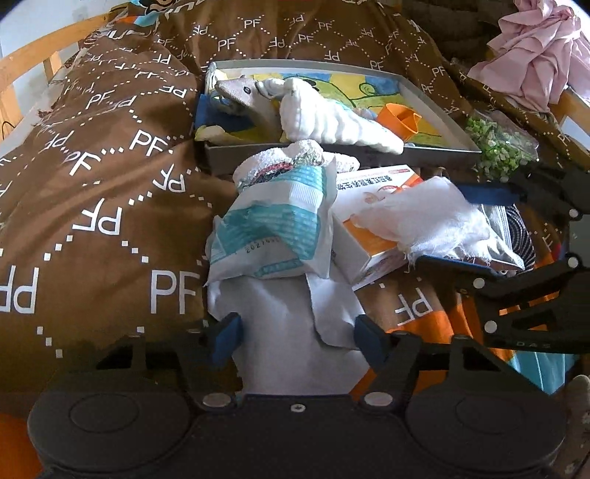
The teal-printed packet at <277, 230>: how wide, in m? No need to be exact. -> Approximately 0.07 m.
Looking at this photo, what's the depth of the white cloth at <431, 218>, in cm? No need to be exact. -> Looks like 16 cm.
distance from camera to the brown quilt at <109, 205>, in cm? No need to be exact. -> The camera is 15 cm from the brown quilt at <109, 205>.
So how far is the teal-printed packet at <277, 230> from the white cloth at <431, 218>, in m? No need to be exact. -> Straight line: 0.09 m.
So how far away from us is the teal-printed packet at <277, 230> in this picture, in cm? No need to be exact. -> The teal-printed packet at <277, 230> sits about 15 cm away.
